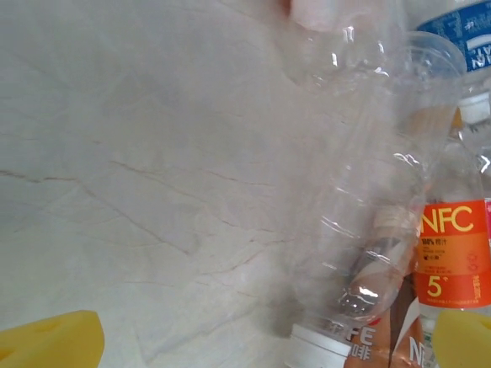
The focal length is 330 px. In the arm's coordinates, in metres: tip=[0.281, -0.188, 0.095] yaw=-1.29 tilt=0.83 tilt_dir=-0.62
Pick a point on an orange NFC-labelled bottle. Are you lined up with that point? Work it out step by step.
Orange NFC-labelled bottle: at (446, 261)
Where the gripper would land if lowered vertically: (157, 283)
Gap right in the image ≈ 0.188 m
Gap up in the image ≈ -0.005 m (measured parallel to the ground, though from here the point appears above the landing spot)
Image right, in the arm's axes = (cos(yaw), sin(yaw)) = (cos(-1.29), sin(-1.29)) = (0.277, -0.961)
Image up, in the arm's axes = (-sin(yaw), cos(yaw)) = (0.961, 0.277)
Move = gap right × image right + gap up × image up = 0.188 × (0.277, -0.961) + (-0.005) × (0.961, 0.277) = (0.047, -0.182) m
Goal = tip + move = (0.281, -0.188) + (0.047, -0.182) = (0.328, -0.370) m
Length of the move = √(0.047² + (-0.182)²) = 0.188 m
Lined up (within 0.02 m)? 0.188 ≥ 0.02, so no
